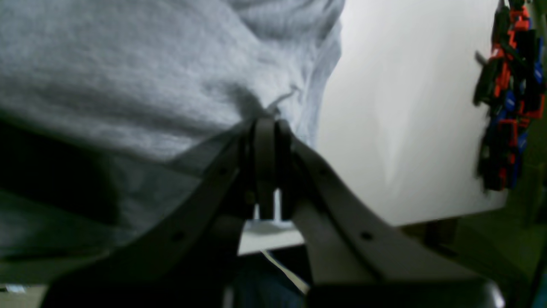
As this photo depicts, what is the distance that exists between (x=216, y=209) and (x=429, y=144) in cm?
42.9

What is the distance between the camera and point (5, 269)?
12.2cm

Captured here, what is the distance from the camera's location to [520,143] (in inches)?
19.32

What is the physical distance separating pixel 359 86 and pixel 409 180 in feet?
0.651

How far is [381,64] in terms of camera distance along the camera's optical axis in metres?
0.284

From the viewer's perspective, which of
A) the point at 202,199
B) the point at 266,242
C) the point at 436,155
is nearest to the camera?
the point at 202,199

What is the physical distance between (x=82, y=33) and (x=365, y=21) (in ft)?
0.837

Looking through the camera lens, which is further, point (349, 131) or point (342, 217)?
point (349, 131)

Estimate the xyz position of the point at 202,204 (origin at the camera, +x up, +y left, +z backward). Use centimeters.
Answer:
(-1.5, 2.1, -7.0)

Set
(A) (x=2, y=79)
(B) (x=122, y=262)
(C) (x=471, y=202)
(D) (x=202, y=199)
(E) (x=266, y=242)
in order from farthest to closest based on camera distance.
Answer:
(C) (x=471, y=202), (E) (x=266, y=242), (A) (x=2, y=79), (D) (x=202, y=199), (B) (x=122, y=262)

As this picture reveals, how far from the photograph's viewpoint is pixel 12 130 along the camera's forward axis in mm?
113

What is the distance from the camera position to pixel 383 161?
1.054 ft

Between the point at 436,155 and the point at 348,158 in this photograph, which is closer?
the point at 348,158

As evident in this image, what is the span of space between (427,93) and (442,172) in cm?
17.0

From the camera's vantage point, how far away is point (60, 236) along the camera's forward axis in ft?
0.431

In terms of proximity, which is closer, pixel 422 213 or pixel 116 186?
pixel 116 186

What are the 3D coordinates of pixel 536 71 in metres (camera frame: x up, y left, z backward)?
(0.173, -0.546, -0.476)

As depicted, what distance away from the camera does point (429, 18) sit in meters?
0.331

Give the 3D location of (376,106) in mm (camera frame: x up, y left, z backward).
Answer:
(59, -127, -291)

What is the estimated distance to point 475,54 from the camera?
0.438 metres

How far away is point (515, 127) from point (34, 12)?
0.699m

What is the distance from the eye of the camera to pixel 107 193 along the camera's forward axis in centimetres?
13.0

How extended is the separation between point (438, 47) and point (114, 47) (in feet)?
1.399
